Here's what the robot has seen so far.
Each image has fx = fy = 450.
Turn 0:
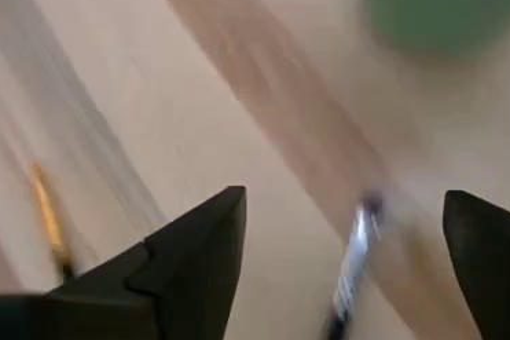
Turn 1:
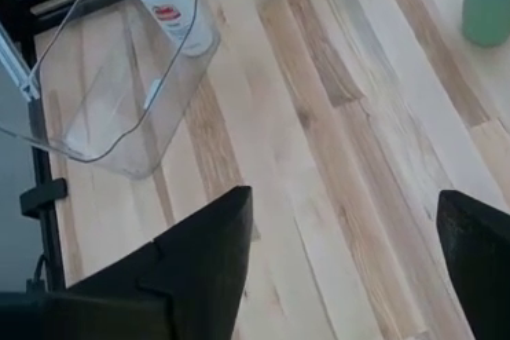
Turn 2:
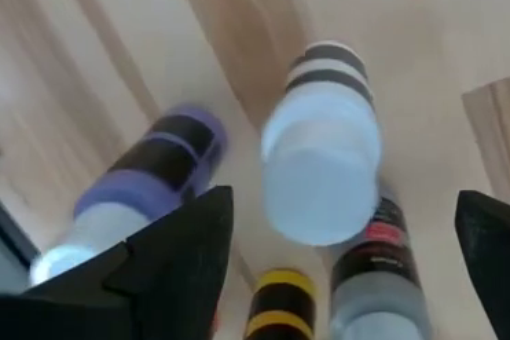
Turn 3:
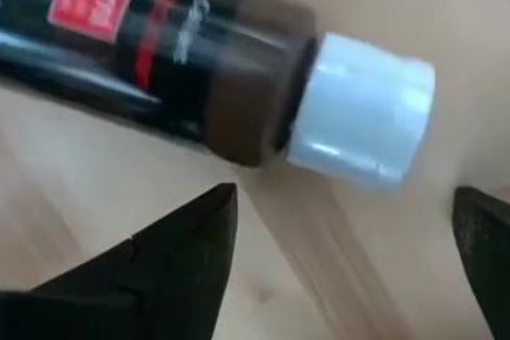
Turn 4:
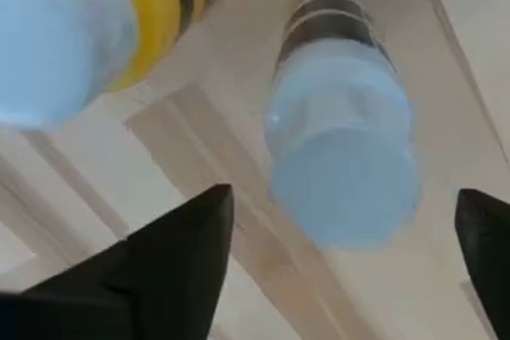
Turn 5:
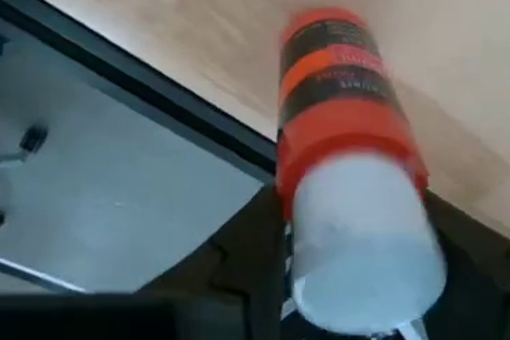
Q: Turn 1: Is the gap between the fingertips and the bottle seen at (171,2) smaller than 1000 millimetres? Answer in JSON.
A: {"answer": true}
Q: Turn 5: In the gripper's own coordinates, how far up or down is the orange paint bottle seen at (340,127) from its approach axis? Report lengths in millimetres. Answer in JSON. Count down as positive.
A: {"down_mm": -26}
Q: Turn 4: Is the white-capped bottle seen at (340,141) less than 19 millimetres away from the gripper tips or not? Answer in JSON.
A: {"answer": false}
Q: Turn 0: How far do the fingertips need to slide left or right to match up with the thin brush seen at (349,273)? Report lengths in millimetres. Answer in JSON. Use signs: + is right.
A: {"right_mm": 3}
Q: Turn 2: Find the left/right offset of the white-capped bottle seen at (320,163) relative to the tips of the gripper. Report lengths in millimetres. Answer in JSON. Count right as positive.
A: {"right_mm": -7}
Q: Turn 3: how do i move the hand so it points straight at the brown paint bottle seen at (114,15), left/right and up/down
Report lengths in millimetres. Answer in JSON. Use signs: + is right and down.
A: {"right_mm": -45, "down_mm": -47}
